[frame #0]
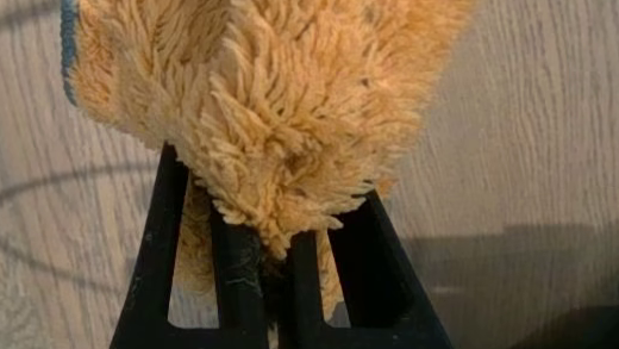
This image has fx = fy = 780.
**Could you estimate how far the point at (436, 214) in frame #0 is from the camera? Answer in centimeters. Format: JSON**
{"result_cm": 54.7}

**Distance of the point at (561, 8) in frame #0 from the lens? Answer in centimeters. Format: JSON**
{"result_cm": 49.1}

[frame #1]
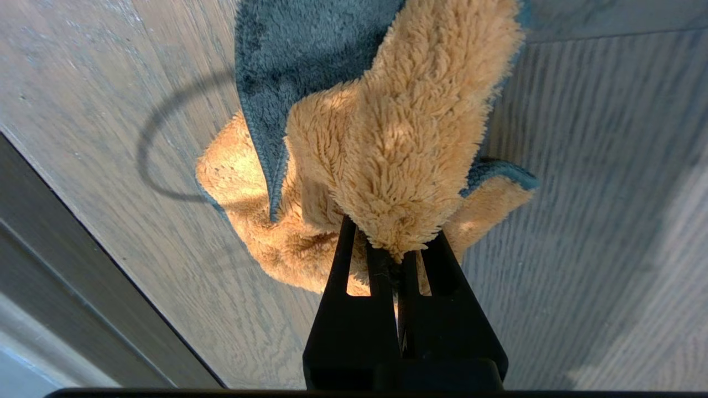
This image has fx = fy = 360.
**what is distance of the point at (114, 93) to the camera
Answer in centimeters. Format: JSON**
{"result_cm": 16.4}

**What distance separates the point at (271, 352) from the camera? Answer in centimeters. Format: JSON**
{"result_cm": 32.4}

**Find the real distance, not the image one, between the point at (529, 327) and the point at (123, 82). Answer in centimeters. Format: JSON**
{"result_cm": 26.2}

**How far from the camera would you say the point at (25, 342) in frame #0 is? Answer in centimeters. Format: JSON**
{"result_cm": 54.9}

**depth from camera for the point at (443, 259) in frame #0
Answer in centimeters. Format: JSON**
{"result_cm": 56.5}

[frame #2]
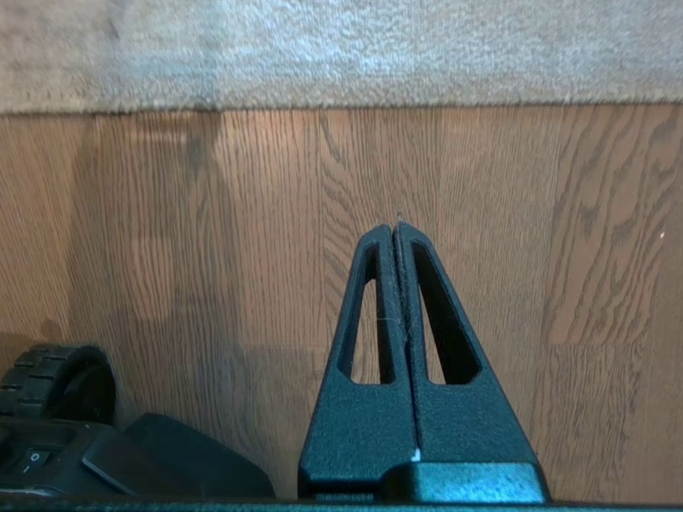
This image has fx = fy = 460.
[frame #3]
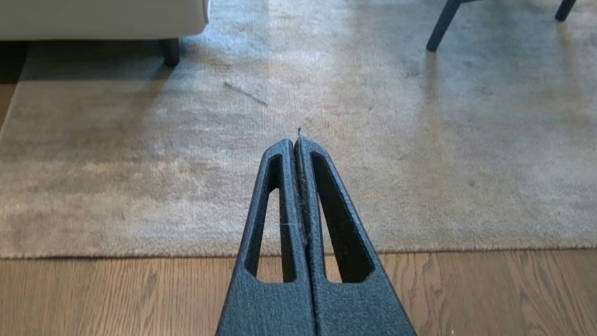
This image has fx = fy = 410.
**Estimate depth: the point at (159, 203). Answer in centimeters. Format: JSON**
{"result_cm": 76.1}

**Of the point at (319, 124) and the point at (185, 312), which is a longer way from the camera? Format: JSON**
{"result": "point at (319, 124)"}

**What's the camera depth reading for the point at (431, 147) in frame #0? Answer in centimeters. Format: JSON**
{"result_cm": 52.4}

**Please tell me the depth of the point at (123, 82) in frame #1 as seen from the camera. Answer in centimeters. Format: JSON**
{"result_cm": 15.9}

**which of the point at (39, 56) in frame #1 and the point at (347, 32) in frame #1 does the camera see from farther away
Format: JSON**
{"result": "point at (39, 56) in frame #1"}

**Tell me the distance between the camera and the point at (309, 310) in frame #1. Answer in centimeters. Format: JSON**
{"result_cm": 26.3}

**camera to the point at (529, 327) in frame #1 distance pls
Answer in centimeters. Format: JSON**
{"result_cm": 23.1}

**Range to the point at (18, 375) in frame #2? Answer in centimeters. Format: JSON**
{"result_cm": 46.1}

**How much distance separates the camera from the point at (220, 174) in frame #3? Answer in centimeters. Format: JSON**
{"result_cm": 80.4}

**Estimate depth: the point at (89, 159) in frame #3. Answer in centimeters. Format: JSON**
{"result_cm": 78.8}

